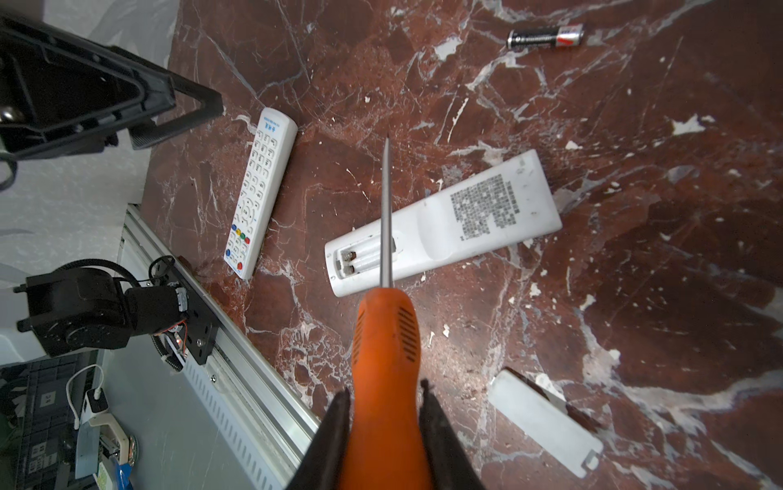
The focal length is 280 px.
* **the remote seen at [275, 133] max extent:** 18.1 centimeters.
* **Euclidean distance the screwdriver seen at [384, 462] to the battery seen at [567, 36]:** 22.5 centimeters.
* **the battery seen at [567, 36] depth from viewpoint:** 16.7 centimeters.
